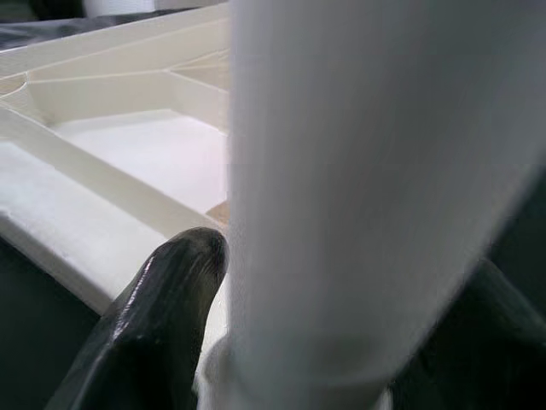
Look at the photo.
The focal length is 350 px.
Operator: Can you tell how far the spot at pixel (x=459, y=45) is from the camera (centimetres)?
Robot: 4.1
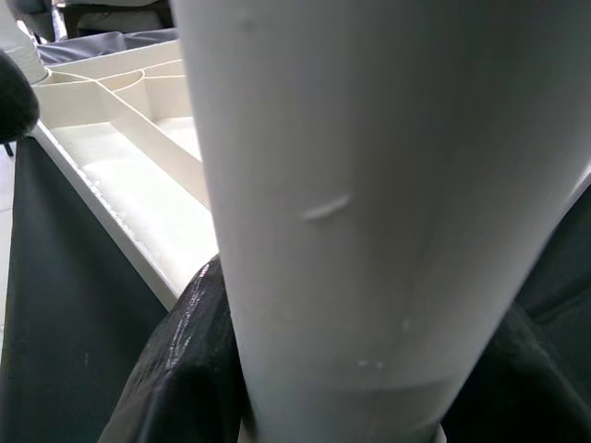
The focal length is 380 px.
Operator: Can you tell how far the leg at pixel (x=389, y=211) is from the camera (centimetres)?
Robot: 5.0
